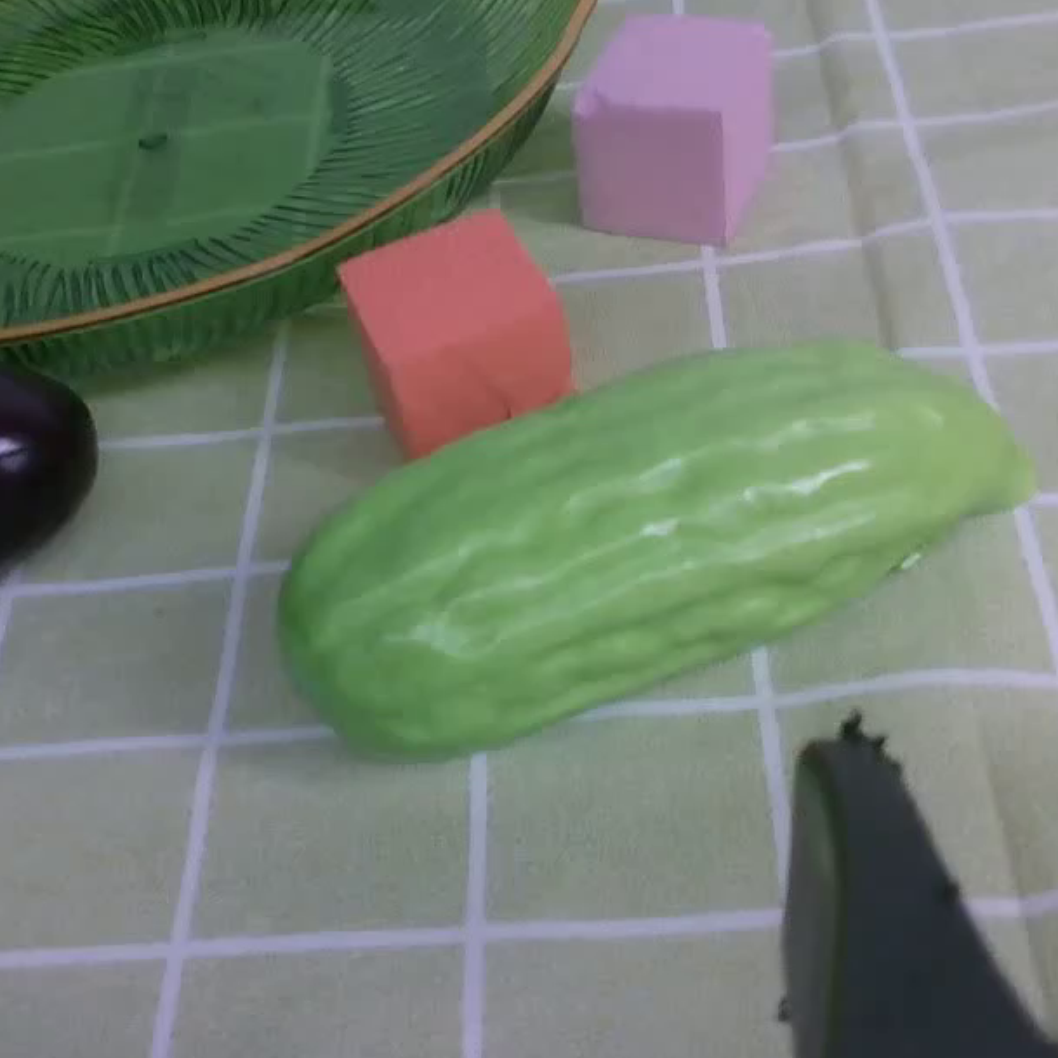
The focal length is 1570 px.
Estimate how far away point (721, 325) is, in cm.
33.0
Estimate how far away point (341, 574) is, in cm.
24.2
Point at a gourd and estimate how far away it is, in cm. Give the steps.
Position in the image: (648, 525)
Edge pixels: (286, 667), (979, 399)
Apparent span = √((979 - 286)² + (667 - 399)²) = 743 px
Real span ≈ 11.8 cm
Distance = focal length · real span / apparent span = 1570 · 11.8 / 743 = 24.9 cm
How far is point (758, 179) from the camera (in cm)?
35.8
